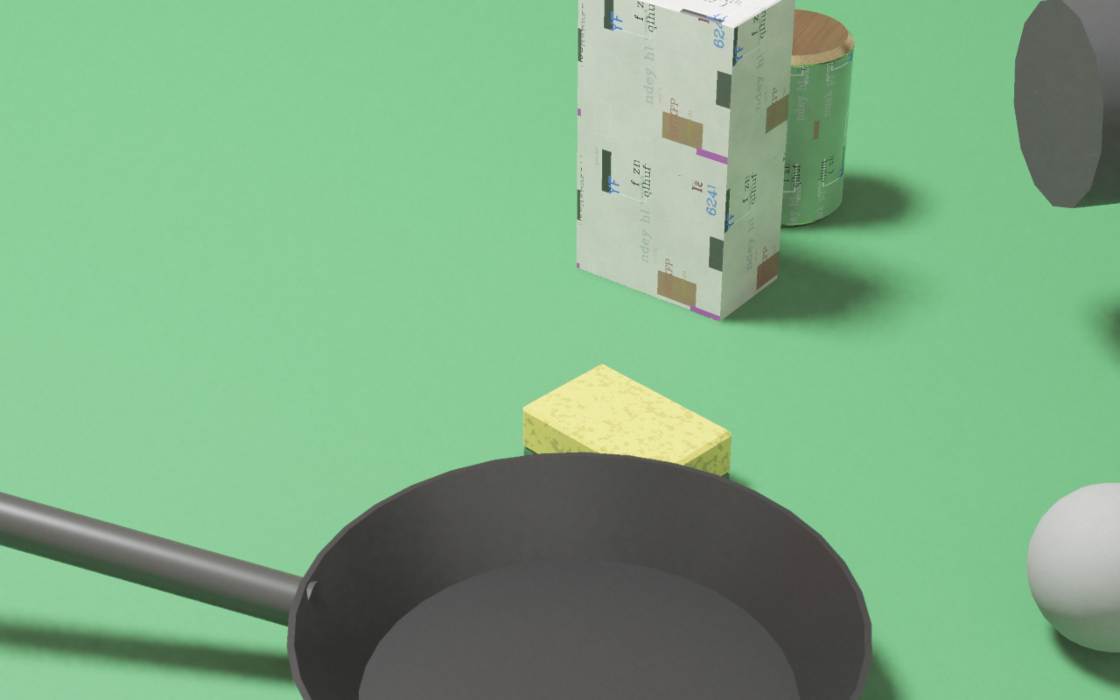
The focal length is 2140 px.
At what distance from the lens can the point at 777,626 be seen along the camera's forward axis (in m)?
0.94

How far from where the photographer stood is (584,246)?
1.20 m

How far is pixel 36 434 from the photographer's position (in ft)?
3.52

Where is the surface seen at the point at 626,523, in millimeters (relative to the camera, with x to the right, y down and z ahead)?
(30, 79, 980)

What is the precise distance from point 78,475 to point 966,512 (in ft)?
1.41

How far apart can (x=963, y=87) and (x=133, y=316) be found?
1.904 feet

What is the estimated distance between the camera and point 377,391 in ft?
3.63

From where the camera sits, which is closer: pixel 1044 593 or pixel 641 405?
pixel 1044 593

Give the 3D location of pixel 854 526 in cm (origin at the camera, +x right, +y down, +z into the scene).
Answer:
(13.9, 8.3, 101.1)

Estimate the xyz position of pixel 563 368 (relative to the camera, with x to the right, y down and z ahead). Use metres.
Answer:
(0.002, 0.010, 1.127)

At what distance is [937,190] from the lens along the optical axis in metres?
1.30

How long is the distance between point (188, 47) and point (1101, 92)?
0.69 meters

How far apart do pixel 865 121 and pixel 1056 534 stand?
51.9 cm

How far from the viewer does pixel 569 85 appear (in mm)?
1421

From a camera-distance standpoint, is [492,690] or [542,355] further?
[542,355]

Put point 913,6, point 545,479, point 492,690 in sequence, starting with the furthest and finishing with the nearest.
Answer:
point 913,6 → point 545,479 → point 492,690

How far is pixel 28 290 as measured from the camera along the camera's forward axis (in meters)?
1.20

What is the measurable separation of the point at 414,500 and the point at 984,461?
0.29m

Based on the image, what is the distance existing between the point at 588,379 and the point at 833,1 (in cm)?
57.8

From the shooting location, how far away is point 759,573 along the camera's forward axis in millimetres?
949

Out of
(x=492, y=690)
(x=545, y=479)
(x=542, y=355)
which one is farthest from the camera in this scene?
(x=542, y=355)

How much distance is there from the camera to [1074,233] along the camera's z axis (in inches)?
49.28

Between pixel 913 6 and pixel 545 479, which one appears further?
pixel 913 6
